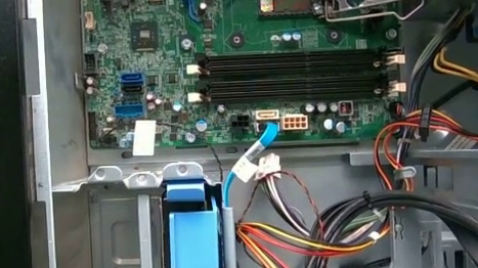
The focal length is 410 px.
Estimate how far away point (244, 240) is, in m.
0.282
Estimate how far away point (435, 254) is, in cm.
26.9
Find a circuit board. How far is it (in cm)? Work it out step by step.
Position in the image: (246, 3)
Edge pixels: (84, 30), (397, 25)
Size in pixels = sqrt((397 - 84)^2 + (30 - 25)^2) = 313 px
True size: about 24.2 cm
Distance = focal length * true size / size in pixels = 410 * 24.2 / 313 = 31.7 cm
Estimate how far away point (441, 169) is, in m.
0.279
